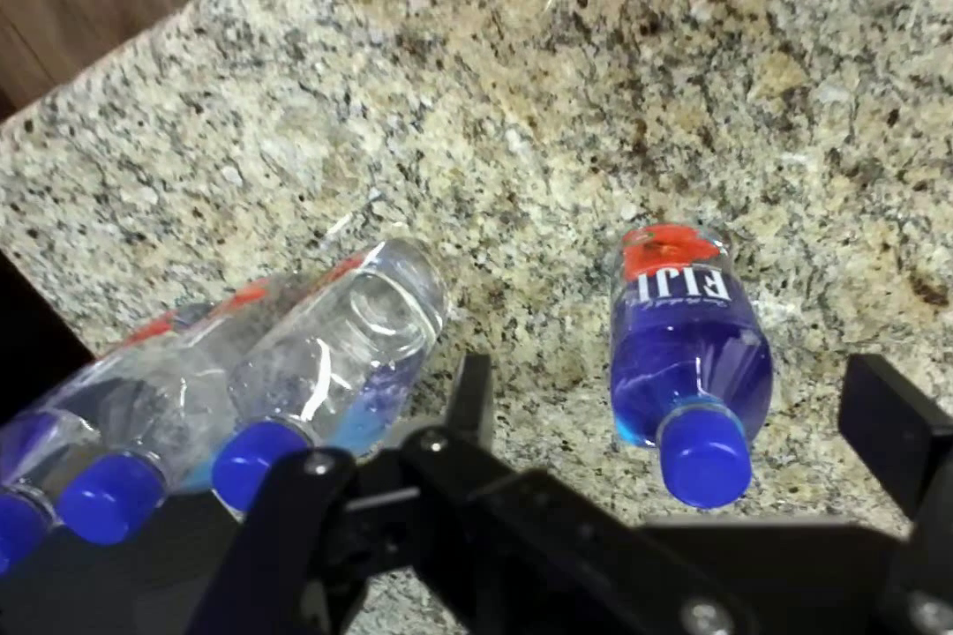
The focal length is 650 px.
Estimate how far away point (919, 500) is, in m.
0.130
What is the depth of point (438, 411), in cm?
43.8
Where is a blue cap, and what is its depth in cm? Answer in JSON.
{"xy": [113, 495], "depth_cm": 24.9}
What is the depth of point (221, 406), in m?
0.291
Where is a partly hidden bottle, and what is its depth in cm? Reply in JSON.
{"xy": [168, 415], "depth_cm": 27.8}
